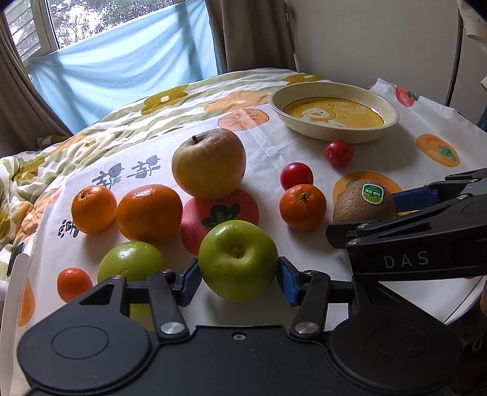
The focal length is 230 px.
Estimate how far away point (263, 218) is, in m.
0.205
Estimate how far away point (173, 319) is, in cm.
6.7
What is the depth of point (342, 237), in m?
0.149
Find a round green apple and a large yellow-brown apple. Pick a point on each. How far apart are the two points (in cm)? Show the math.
Round green apple: at (237, 256), depth ≈ 12.9 cm
Large yellow-brown apple: at (208, 164), depth ≈ 19.4 cm
Offset in the image plane ≈ 7.2 cm
Depth offset = 19.4 − 12.9 = 6.5 cm
Total distance = √(offset in the image plane² + depth offset²) = √(7.2² + 6.5²) = 9.7 cm
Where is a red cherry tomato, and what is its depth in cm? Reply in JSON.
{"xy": [295, 174], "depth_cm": 20.1}
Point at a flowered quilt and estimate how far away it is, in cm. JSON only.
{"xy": [146, 124], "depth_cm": 90.0}
